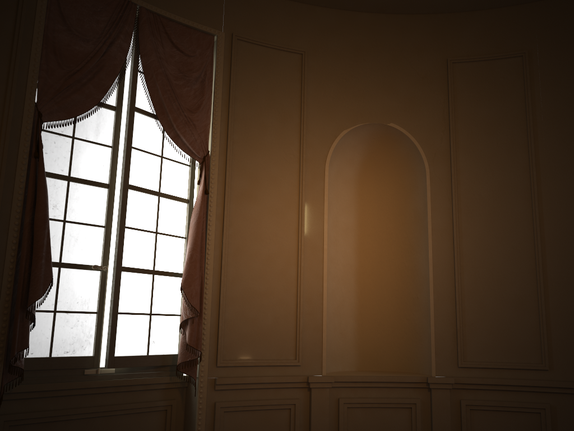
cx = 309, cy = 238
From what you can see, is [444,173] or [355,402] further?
[444,173]

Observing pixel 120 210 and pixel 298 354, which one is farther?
pixel 298 354

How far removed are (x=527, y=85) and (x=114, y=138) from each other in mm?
3562

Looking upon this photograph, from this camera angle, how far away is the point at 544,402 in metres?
4.00

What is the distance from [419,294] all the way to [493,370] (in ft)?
2.86

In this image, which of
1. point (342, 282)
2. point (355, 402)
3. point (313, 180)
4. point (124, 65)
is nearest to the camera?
point (124, 65)

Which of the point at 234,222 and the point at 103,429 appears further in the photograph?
the point at 234,222

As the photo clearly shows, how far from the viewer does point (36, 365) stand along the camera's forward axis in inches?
129

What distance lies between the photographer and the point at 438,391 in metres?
4.13

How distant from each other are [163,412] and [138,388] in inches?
11.6

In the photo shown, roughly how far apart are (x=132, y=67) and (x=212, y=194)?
1150mm

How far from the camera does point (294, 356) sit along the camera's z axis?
13.4ft

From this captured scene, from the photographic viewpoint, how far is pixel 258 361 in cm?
396

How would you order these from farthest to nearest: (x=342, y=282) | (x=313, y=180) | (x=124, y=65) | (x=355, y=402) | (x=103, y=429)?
(x=342, y=282)
(x=313, y=180)
(x=355, y=402)
(x=124, y=65)
(x=103, y=429)

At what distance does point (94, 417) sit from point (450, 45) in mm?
4362

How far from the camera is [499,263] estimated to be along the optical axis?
4.28 m

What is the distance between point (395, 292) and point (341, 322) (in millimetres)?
596

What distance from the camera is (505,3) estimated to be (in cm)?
461

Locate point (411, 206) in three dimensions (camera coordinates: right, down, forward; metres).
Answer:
(0.96, -0.30, 4.73)

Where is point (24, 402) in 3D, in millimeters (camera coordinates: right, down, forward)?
(-1843, 1061, 3215)

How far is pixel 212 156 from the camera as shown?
4.07 m

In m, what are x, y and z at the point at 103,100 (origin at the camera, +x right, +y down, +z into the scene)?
(-1.50, -1.00, 3.61)

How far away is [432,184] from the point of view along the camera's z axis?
14.7ft
